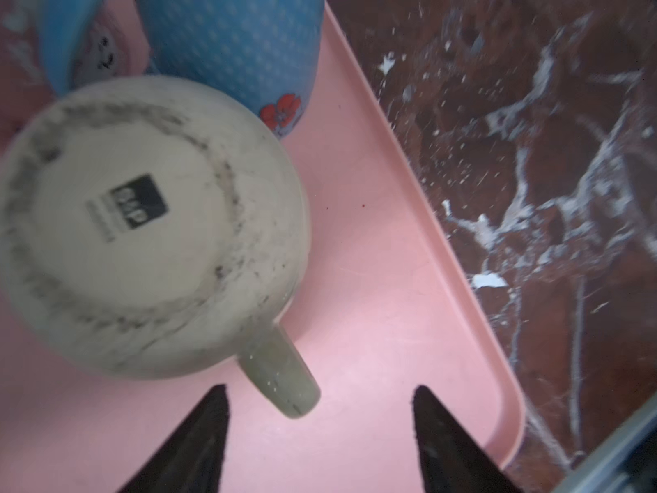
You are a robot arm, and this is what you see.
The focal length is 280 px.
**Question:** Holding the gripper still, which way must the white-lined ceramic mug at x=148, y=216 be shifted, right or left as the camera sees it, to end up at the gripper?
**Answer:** right

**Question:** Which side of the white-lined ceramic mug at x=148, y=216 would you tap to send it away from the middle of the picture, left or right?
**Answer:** right

